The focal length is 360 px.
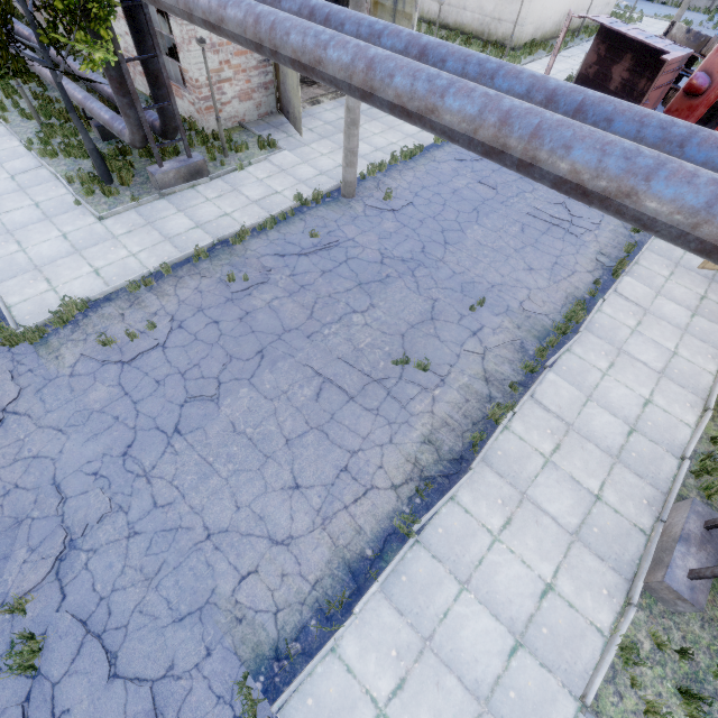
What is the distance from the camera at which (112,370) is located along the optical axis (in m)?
7.65

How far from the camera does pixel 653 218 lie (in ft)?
10.4

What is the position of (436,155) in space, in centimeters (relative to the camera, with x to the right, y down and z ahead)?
(315, -822, 1449)

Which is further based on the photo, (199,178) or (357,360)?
(199,178)

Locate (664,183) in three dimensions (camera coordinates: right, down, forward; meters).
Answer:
(2.59, -1.49, 3.04)

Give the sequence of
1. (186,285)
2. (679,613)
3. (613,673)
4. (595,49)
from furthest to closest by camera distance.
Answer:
1. (595,49)
2. (186,285)
3. (679,613)
4. (613,673)

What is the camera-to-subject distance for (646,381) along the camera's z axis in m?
8.48

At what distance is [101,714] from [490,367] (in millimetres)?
8641

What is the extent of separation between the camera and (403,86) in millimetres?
4125

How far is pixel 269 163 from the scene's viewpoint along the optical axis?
13.2 metres

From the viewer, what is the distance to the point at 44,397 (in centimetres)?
718

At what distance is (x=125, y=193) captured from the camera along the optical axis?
37.6ft

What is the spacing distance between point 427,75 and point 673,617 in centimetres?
862

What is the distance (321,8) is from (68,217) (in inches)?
374

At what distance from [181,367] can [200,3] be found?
6.33 m

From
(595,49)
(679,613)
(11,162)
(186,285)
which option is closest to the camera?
(679,613)

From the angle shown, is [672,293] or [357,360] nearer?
[357,360]

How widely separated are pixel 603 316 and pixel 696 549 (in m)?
5.83

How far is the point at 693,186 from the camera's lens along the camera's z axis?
296cm

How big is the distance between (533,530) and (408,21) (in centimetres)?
1917

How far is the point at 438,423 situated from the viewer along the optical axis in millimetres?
7457

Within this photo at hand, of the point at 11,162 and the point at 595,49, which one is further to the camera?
the point at 595,49

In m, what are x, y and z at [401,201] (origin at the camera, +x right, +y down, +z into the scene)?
(1.44, -5.39, 12.28)
